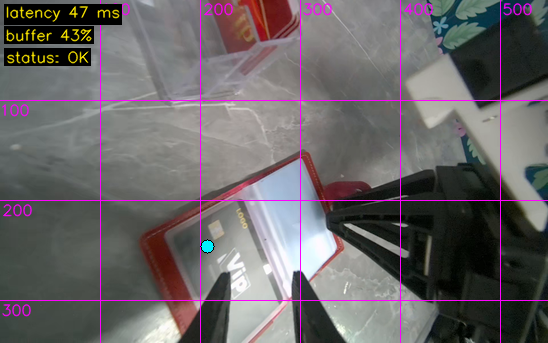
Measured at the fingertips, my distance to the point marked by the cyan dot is 2.6 in.
